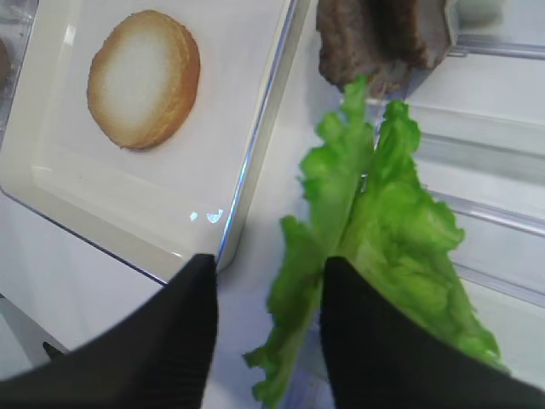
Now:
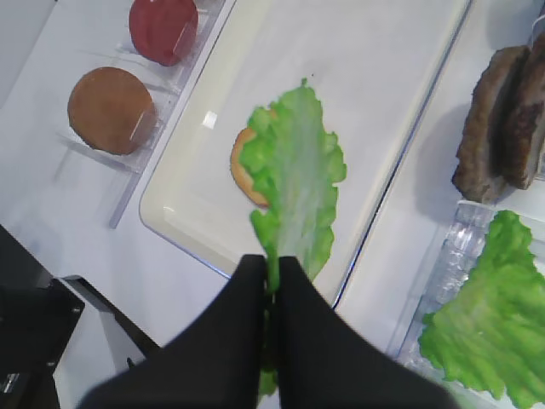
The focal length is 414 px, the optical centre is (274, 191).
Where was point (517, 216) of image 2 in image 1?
[406, 109]
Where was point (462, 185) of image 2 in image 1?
[333, 73]
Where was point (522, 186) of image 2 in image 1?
[423, 63]
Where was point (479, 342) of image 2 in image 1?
hidden
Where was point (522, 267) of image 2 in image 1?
[407, 185]
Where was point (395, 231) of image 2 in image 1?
[288, 156]
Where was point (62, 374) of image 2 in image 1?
out of view
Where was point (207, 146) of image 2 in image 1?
[68, 82]
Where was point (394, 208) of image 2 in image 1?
[285, 127]
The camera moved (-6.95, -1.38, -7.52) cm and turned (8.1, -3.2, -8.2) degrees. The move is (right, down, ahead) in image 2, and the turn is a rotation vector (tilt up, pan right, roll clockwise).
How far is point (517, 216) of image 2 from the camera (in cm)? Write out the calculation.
Match in image 1: (406, 109)
Lens distortion: small
With the camera's turn undone = (406, 109) rotated by (-8.1, 3.2, 8.2) degrees = (436, 189)
Parallax in x = 436 - 517 = -81 px
Pixels from centre = 436 - 274 = 162 px
Depth = (focal length × move right - pixels from centre × move ahead) / parallax = (414 × (-6.95) - 162 × (-7.52)) / (-81) = (-2877.3 - (-1218.24)) / (-81) = -1659.06 / (-81) = 20.5 cm
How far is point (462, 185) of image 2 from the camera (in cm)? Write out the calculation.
Match in image 1: (333, 73)
Lens distortion: small
With the camera's turn undone = (333, 73) rotated by (-8.1, 3.2, 8.2) degrees = (367, 144)
Parallax in x = 367 - 462 = -95 px
Pixels from centre = 367 - 274 = 93 px
Depth = (focal length × move right - pixels from centre × move ahead) / parallax = (414 × (-6.95) - 93 × (-7.52)) / (-95) = (-2877.3 - (-699.36)) / (-95) = -2177.94 / (-95) = 22.9 cm
